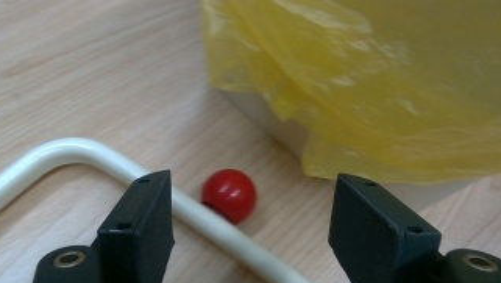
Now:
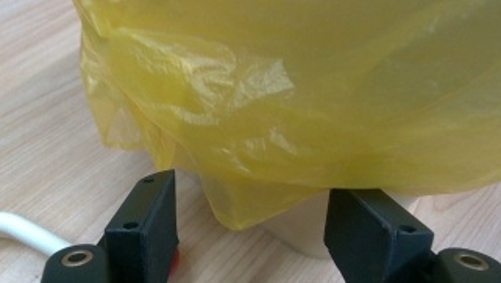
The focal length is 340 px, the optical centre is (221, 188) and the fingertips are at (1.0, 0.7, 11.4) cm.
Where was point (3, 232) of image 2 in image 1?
[84, 158]
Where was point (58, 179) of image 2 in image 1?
[136, 113]
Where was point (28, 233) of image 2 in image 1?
[110, 161]
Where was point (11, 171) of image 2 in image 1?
[88, 102]
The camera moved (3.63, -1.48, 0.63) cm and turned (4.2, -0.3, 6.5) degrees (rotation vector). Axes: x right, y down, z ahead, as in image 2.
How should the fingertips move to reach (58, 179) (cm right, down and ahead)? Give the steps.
Same point in image 1: (136, 113)
Lens distortion: small
Corrected for the turn = (136, 113) rotated by (-4.2, 0.3, -6.5) degrees = (132, 149)
Parallax in x = 132 − 58 = 74 px
Pixels from centre = 132 − 221 = -89 px
Depth = (focal length × move right − pixels from centre × move ahead) ÷ parallax = (340 × 3.63 − (-89) × 0.63) ÷ 74 = (1234.2 − (-56.07)) ÷ 74 = 1290.27 ÷ 74 = 17.4 cm
Right of the camera = (x − centre x) × depth ÷ focal length = (58 − 221) × 17.4 ÷ 340 = -8.3 cm
Down from the camera = (y − centre y) × depth ÷ focal length = (179 − 188) × 17.4 ÷ 340 = -0.5 cm
Offset = (right, down, depth) − fingertips = (-8.3, -0.5, 17.4) − (1.0, 0.7, 11.4) = (-9.3, -1.2, 6.0) cm
Is that point where the fingertips would close? no
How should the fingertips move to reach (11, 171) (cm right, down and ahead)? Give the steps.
Same point in image 1: (88, 102)
Lens distortion: small
Corrected for the turn = (88, 102) rotated by (-4.2, 0.3, -6.5) degrees = (85, 143)
Parallax in x = 85 − 11 = 74 px
Pixels from centre = 85 − 221 = -136 px
Depth = (focal length × move right − pixels from centre × move ahead) ÷ parallax = (340 × 3.63 − (-136) × 0.63) ÷ 74 = (1234.2 − (-85.68)) ÷ 74 = 1319.88 ÷ 74 = 17.8 cm
Right of the camera = (x − centre x) × depth ÷ focal length = (11 − 221) × 17.8 ÷ 340 = -11.0 cm
Down from the camera = (y − centre y) × depth ÷ focal length = (171 − 188) × 17.8 ÷ 340 = -0.9 cm
Offset = (right, down, depth) − fingertips = (-11.0, -0.9, 17.8) − (1.0, 0.7, 11.4) = (-12.0, -1.6, 6.4) cm
Is that point where the fingertips would close? no
